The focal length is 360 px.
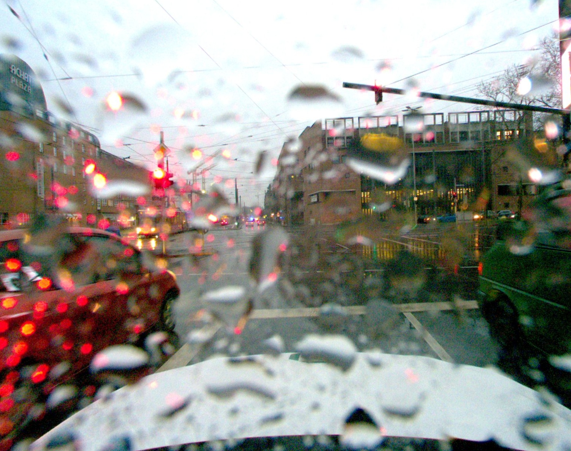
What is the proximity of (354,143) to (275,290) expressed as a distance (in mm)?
64573

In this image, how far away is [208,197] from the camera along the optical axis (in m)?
13.5

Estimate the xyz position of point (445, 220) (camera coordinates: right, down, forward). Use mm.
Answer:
(21829, -691, 47240)

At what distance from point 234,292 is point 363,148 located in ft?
208

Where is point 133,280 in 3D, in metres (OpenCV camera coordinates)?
(-1.66, 0.59, 4.15)

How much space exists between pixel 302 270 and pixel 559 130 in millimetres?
12146

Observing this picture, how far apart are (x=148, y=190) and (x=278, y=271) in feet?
19.0

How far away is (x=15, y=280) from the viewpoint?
2777mm

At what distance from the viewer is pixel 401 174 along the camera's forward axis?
42875 mm

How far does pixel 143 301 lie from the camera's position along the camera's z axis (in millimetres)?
4347

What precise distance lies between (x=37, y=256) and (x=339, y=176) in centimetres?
6669

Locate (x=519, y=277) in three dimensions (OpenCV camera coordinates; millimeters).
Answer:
(2158, 471, 3168)

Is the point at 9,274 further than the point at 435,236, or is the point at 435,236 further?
the point at 435,236

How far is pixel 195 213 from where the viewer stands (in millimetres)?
13278

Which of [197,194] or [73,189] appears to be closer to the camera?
[197,194]

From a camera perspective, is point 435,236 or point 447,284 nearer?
point 447,284

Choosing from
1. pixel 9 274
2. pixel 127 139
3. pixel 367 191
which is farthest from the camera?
pixel 367 191

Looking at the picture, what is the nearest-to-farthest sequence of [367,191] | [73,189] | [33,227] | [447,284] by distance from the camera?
[33,227], [447,284], [367,191], [73,189]

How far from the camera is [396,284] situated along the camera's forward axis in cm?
766

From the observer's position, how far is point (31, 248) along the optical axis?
306 centimetres

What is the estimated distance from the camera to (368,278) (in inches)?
334

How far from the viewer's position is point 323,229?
68624mm

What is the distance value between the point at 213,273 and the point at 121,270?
5.64m
